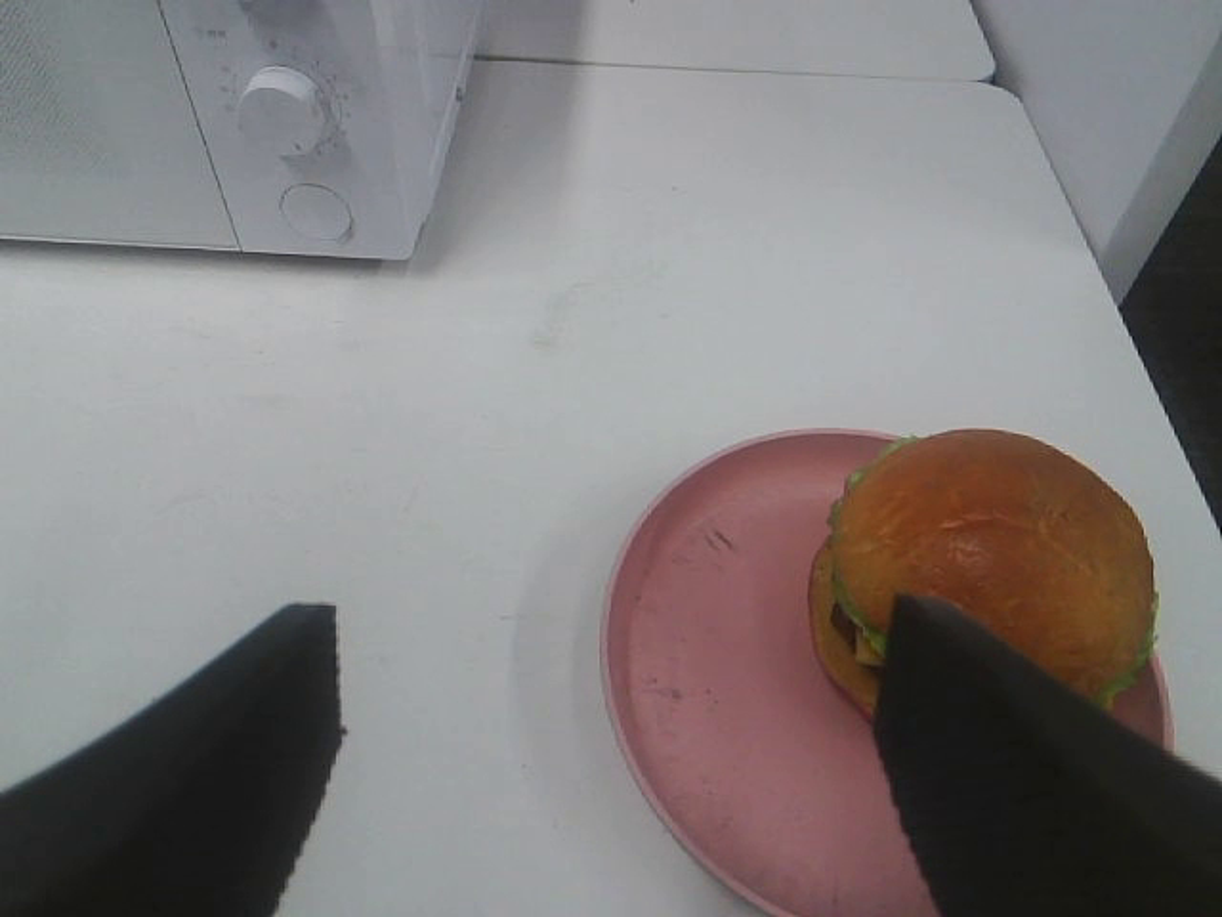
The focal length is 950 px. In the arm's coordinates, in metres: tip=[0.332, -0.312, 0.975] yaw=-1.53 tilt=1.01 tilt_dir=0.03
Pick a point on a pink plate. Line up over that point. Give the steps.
Pink plate: pixel (716, 669)
Spot straight below the gripper: below the image
Error right in the image ~ 0.052 m
Error up in the image ~ 0.099 m
Image right, in the arm's axes = (cos(yaw), sin(yaw)) = (cos(-1.53), sin(-1.53)) = (0.041, -0.999)
Image up, in the arm's axes = (-sin(yaw), cos(yaw)) = (0.999, 0.041)
Move = error right * image right + error up * image up = 0.052 * (0.041, -0.999) + 0.099 * (0.999, 0.041) = (0.101, -0.048) m
Goal = tip + move = (0.332, -0.312) + (0.101, -0.048) = (0.433, -0.360) m
Length of the move = sqrt(0.101**2 + (-0.048)**2) = 0.112 m
Lined up before moving (within 0.02 m)? 0.112 >= 0.02, so no
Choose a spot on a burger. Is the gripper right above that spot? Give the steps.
Burger: pixel (991, 541)
Spot straight below the gripper: below the image
Error right in the image ~ 0.120 m
Error up in the image ~ 0.095 m
Image right, in the arm's axes = (cos(yaw), sin(yaw)) = (cos(-1.53), sin(-1.53)) = (0.041, -0.999)
Image up, in the arm's axes = (-sin(yaw), cos(yaw)) = (0.999, 0.041)
Move = error right * image right + error up * image up = 0.120 * (0.041, -0.999) + 0.095 * (0.999, 0.041) = (0.100, -0.116) m
Goal = tip + move = (0.332, -0.312) + (0.100, -0.116) = (0.432, -0.428) m
Length of the move = sqrt(0.100**2 + (-0.116)**2) = 0.153 m
Lined up (within 0.02 m)? 0.153 >= 0.02, so no
